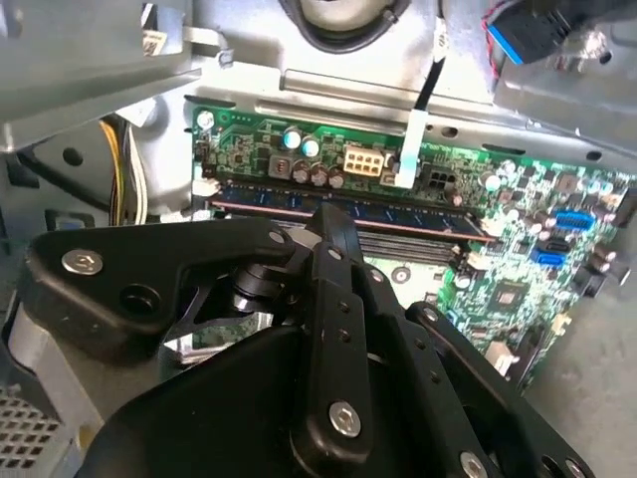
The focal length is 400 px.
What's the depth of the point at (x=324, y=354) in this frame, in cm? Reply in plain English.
The camera sees the point at (x=324, y=354) at a depth of 7.4 centimetres.
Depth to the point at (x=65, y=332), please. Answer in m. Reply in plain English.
The camera is separated from the point at (x=65, y=332) by 0.064 metres.
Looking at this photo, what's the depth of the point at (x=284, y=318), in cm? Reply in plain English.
In camera coordinates, the point at (x=284, y=318) has a depth of 10.9 centimetres.
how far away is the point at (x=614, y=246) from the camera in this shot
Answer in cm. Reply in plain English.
The camera sees the point at (x=614, y=246) at a depth of 22.8 centimetres.
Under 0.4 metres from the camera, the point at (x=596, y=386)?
Yes
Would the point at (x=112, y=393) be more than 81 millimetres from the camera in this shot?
No
